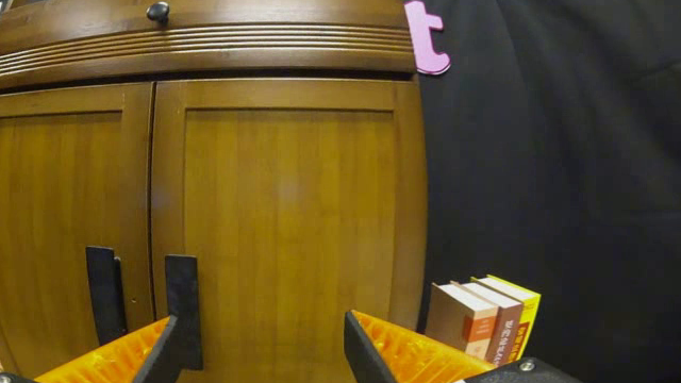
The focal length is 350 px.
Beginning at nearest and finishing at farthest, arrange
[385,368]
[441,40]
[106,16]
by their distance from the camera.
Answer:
[385,368], [106,16], [441,40]

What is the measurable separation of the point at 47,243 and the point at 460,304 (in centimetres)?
60.4

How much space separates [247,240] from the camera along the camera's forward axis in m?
0.332

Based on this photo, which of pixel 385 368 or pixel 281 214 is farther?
pixel 281 214

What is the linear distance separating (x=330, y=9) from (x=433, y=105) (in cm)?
68.5

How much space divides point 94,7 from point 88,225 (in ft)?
1.052

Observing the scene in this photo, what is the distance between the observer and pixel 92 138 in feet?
0.974

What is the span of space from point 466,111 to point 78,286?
41.45 inches

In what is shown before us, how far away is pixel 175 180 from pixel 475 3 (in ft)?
4.007

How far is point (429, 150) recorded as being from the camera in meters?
0.963

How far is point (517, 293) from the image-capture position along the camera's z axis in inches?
19.78

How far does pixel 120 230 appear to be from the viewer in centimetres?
30.9

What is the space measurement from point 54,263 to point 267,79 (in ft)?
1.156

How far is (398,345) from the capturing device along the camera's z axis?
126mm

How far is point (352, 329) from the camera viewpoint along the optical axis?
14.7 centimetres

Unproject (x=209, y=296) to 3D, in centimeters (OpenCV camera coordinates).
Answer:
(-13.2, 13.0, 32.7)

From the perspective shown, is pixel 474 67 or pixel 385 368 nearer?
pixel 385 368

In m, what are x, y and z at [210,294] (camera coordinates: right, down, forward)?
(-0.131, 0.127, 0.327)

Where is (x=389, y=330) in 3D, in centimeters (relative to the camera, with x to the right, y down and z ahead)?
(2.5, 6.9, 13.8)

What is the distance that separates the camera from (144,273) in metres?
0.315

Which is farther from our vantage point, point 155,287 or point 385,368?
point 155,287

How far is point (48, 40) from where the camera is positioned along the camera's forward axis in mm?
272

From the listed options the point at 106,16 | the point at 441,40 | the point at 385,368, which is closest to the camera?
the point at 385,368
